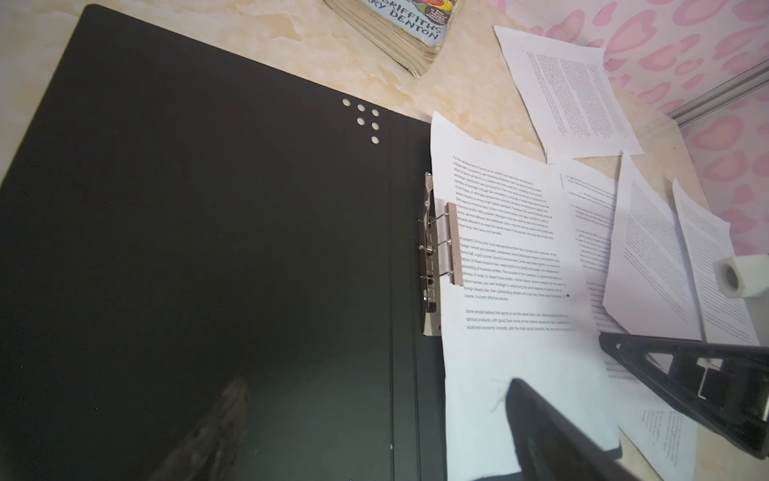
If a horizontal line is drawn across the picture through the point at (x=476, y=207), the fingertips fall below it.
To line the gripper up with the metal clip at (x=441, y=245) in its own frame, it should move 5.8 cm to the right and 2.1 cm down.
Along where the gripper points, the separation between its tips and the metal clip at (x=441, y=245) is 14.2 cm.
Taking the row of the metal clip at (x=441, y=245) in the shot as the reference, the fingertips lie below it.
